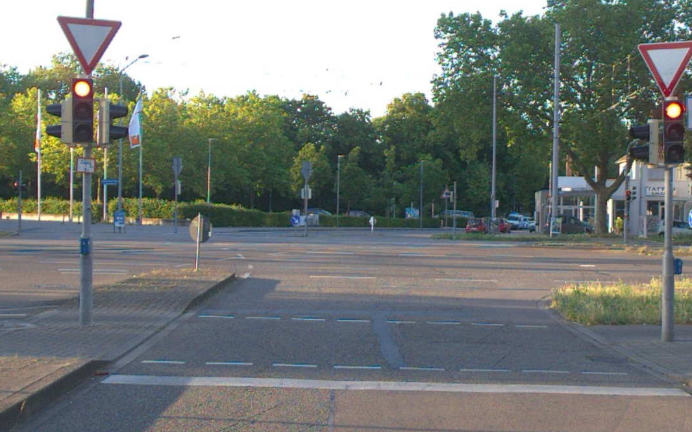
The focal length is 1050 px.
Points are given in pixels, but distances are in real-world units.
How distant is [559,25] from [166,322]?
52.3 meters

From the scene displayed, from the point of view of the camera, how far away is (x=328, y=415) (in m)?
8.49

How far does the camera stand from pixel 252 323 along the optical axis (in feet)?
49.2

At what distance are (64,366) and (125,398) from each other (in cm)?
108

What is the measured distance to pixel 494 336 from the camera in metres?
14.3

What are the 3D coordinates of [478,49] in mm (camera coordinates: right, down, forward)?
(8403, -10089, 66451)

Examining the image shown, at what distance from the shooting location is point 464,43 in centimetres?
6651

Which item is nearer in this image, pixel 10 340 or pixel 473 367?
pixel 473 367

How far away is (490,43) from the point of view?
66.1 m

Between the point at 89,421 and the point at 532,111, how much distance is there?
64.0 meters

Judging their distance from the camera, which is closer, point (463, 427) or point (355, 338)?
point (463, 427)

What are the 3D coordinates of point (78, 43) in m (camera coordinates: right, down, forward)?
(-3.53, -2.17, 14.00)

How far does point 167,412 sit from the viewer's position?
8.41m

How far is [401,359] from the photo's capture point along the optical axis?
12.0 meters

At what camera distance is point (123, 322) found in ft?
48.1

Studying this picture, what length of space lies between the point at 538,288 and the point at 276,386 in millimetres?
14285

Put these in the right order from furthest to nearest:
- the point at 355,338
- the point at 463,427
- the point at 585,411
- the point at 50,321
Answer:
1. the point at 50,321
2. the point at 355,338
3. the point at 585,411
4. the point at 463,427

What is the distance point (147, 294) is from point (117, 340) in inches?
203

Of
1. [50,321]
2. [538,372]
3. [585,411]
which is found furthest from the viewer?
[50,321]

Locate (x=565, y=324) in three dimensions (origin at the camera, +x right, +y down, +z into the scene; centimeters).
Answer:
(345, 163, 1630)

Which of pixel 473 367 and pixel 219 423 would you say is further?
pixel 473 367

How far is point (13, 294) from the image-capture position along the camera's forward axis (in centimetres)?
1965

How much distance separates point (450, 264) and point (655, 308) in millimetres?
12933
